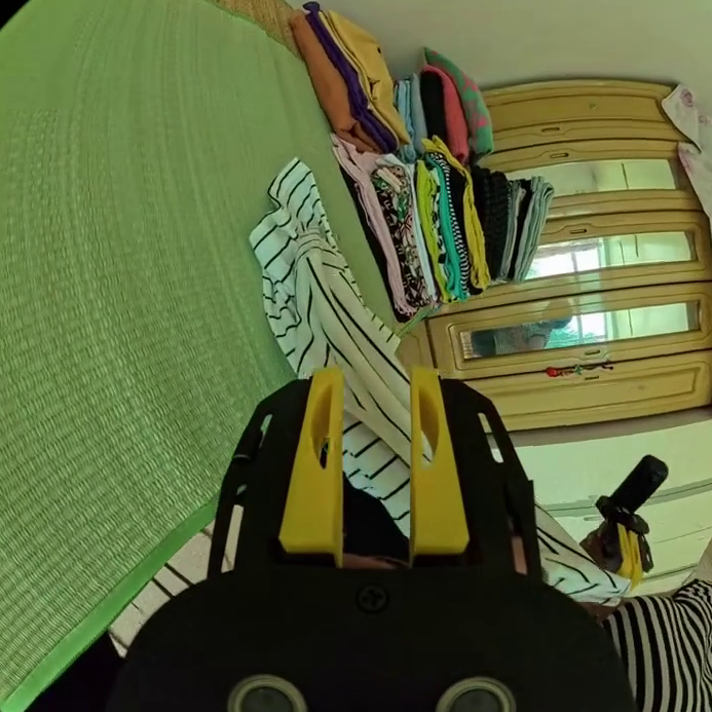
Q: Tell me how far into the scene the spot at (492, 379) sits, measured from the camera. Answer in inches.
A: The spot at (492, 379) sits about 78.2 inches away.
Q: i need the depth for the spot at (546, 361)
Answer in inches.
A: About 68.7 inches.
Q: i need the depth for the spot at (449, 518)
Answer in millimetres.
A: It's 63 millimetres away.
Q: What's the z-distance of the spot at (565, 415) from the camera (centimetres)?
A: I'd estimate 178.3 centimetres.
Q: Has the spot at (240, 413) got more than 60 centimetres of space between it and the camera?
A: No
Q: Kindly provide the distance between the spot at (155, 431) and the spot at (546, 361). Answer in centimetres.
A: I'd say 213.7 centimetres.
